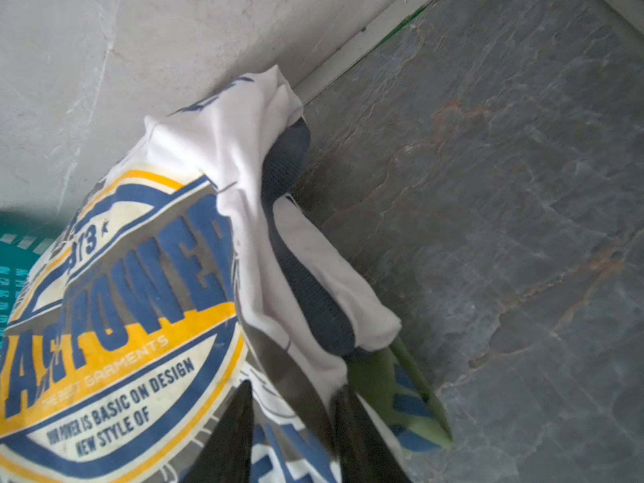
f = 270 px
Question: quick q: the spot at [147, 214] farther from cam than the spot at [386, 74]?
a: Yes b: No
Answer: b

Question: How far is it from the spot at [147, 214] over to the spot at [395, 87]?
a: 26.9 centimeters b: 16.6 centimeters c: 10.2 centimeters d: 43.7 centimeters
Answer: b

Question: Any idea how far the spot at [525, 124] is from the spot at [498, 286]?
a: 3.7 centimeters b: 0.8 centimeters c: 8.0 centimeters d: 1.7 centimeters
Answer: c

Question: What's the distance to the spot at [525, 124] from the camera position?
a: 10.6 centimeters b: 15.0 centimeters c: 21.2 centimeters
Answer: b

Question: What's the camera's distance to the spot at [242, 144]?
a: 5.1 centimeters b: 39.3 centimeters c: 10.0 centimeters d: 19.9 centimeters
Answer: c

